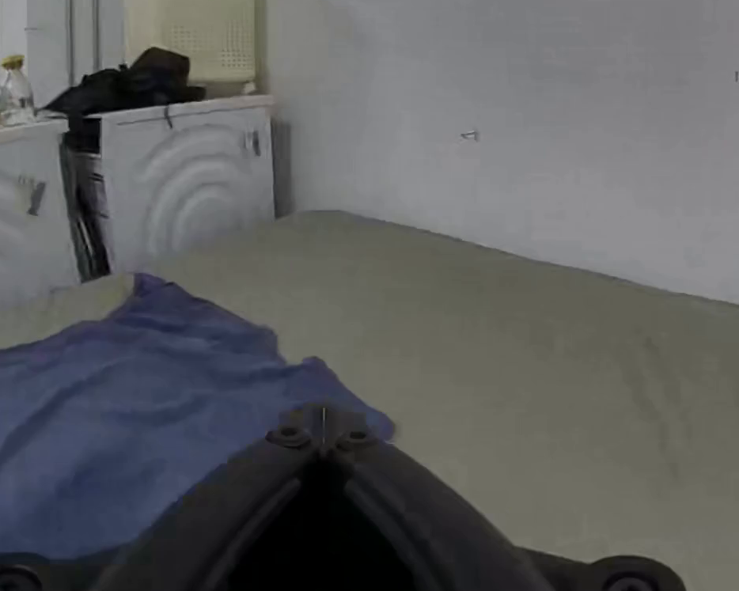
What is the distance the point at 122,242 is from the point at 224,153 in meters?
0.38

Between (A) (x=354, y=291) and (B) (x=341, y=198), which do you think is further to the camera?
(B) (x=341, y=198)

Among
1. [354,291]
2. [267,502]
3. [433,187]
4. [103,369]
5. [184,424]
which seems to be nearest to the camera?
[267,502]

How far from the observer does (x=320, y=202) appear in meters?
1.42

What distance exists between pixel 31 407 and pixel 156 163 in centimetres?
70.0

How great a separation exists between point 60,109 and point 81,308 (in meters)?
0.61

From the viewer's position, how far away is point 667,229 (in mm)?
855

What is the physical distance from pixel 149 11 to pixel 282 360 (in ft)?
3.44

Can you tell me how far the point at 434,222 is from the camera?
120.2cm

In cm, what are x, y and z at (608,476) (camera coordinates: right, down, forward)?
(25.6, 20.4, 42.8)

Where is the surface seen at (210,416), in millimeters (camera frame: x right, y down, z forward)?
(-185, 150, 510)

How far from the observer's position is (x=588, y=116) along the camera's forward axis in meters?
0.87

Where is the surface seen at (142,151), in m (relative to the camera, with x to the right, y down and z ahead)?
(-0.535, -0.326, 0.929)

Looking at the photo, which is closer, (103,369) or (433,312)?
(103,369)

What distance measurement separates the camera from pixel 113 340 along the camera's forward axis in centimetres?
62.2

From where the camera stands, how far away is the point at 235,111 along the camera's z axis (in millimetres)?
1122

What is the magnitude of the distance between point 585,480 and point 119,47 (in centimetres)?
200.8

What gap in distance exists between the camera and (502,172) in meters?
1.04

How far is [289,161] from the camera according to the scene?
1.44 m

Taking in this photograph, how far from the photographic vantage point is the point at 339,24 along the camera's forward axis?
113.0 cm

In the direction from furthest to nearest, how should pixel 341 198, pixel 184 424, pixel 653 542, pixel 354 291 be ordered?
pixel 341 198 → pixel 354 291 → pixel 184 424 → pixel 653 542

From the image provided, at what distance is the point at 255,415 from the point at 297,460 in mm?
458

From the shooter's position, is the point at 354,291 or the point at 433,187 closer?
the point at 354,291
